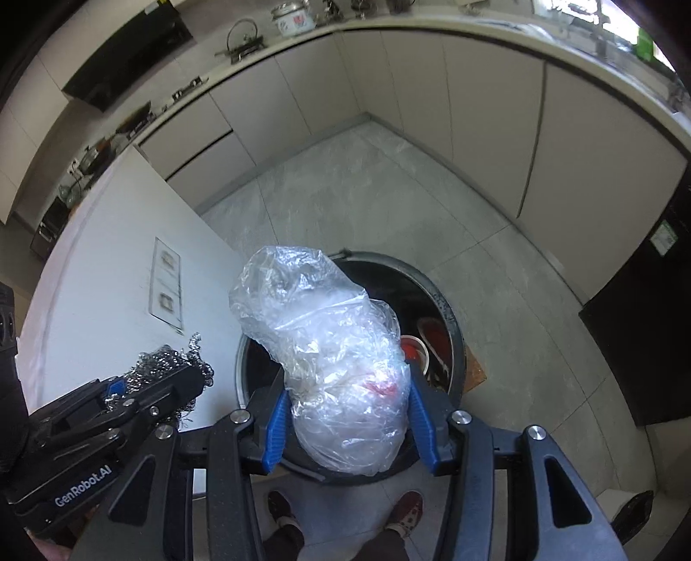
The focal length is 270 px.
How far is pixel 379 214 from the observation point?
118.3cm

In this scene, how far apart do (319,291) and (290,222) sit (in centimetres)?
132.5

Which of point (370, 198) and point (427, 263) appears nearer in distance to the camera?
point (427, 263)

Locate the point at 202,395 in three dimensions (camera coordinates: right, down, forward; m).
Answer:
(-0.217, 0.148, 0.337)

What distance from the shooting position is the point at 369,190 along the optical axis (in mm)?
1273

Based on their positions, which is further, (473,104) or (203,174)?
(203,174)

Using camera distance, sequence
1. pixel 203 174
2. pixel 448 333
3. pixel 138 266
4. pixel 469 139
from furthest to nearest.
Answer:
pixel 203 174
pixel 469 139
pixel 138 266
pixel 448 333

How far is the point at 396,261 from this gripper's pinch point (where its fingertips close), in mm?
172

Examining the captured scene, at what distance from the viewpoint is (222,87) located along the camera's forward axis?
102.5cm

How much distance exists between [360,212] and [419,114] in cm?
60.4

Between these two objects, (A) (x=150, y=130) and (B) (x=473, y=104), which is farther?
(A) (x=150, y=130)

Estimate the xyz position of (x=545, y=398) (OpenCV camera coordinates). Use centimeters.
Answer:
(67.4, 34.2, 66.1)

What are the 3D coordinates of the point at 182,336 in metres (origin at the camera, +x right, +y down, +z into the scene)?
(-0.263, 0.062, 0.364)

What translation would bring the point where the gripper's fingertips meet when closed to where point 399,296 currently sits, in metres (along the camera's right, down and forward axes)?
(0.063, -0.038, 0.188)

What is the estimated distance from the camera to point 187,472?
2.20 inches

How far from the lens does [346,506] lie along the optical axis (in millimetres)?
713

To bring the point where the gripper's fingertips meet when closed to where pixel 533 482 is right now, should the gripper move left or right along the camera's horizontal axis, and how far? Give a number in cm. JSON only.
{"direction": "right", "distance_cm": 4.7}

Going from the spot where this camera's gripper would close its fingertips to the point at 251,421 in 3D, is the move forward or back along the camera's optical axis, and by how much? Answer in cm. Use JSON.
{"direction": "back", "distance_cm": 5.9}

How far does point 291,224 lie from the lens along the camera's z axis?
132.2 centimetres

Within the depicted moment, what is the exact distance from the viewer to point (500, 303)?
0.853m

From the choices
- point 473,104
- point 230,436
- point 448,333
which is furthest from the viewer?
point 473,104

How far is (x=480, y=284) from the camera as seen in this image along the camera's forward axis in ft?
2.969

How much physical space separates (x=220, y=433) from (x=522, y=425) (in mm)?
937

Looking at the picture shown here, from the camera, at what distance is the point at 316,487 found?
0.772 metres

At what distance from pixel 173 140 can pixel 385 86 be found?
4.163 feet

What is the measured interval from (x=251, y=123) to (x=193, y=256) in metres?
1.292

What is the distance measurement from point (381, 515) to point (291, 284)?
3.088 feet
